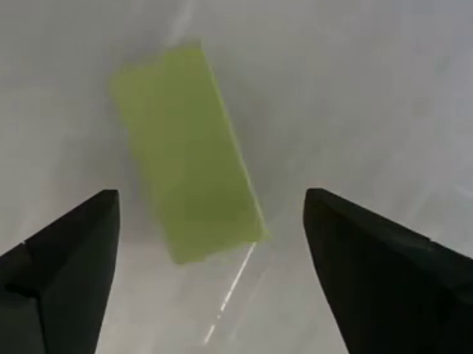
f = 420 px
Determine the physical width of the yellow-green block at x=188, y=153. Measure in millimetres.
29 millimetres
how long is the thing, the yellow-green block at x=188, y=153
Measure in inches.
2.3 inches
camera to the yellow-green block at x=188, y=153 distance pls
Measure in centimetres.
12.1 centimetres
